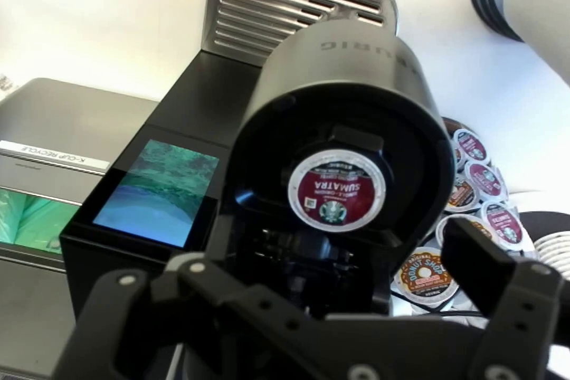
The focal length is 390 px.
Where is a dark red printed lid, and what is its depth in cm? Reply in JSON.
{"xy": [338, 185], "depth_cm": 19.2}
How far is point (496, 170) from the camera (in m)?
0.44
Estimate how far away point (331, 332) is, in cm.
8.2
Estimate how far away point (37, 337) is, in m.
0.41
